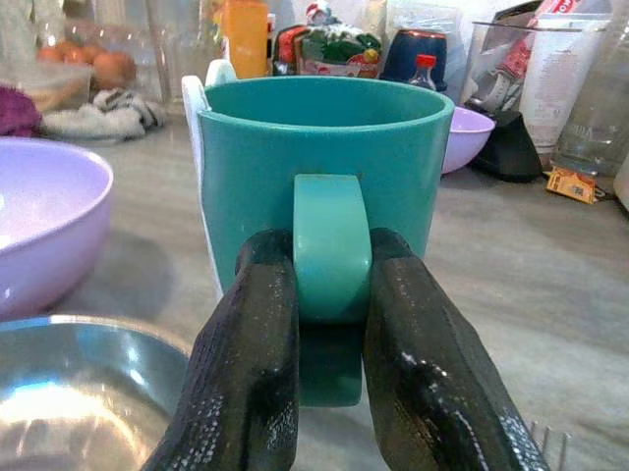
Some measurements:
The camera sees the spot at pixel <107, 412> at a depth of 15.0cm.
Comparing how far the spot at pixel <615, 180> and the spot at pixel <257, 229> are from the camera, the farther is the spot at pixel <615, 180>.
The depth of the spot at pixel <314, 194> is 8.6cm.
In this image, the depth of the spot at pixel <156, 153> is roughly 44.8cm.
